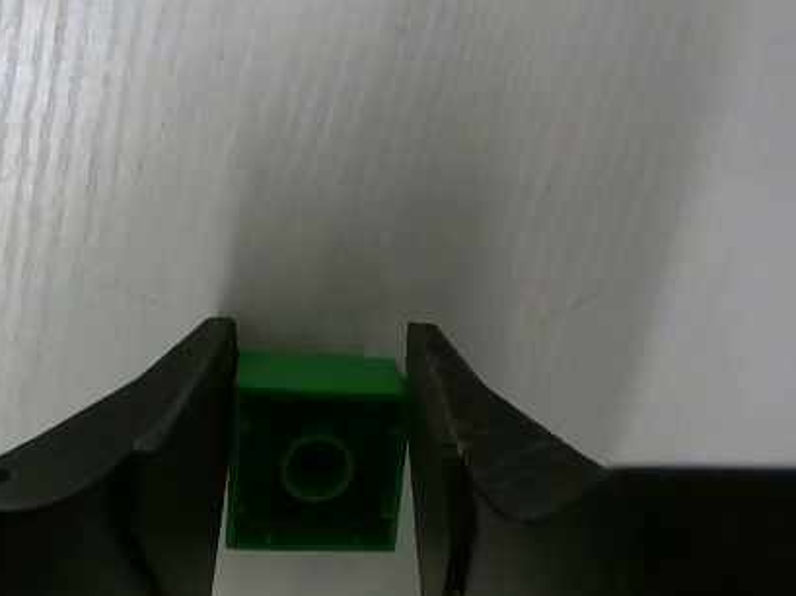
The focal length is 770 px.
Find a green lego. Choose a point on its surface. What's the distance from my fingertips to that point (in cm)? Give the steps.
Where the fingertips would meet: pixel (321, 341), depth ≈ 14.9 cm
Green lego: pixel (318, 450), depth ≈ 13.8 cm
Ahead = object depth − fingertip depth = 13.8 − 14.9 = -1.1 cm
Right of the fingertips ≈ 0.0 cm
Down from the fingertips ≈ 1.9 cm
Straight-line distance = √(ahead² + right² + down²) = √((-1.1)² + 0.0² + 1.9²) = 2.2 cm
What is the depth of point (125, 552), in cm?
7.5
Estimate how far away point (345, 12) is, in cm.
14.2
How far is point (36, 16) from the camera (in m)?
0.136
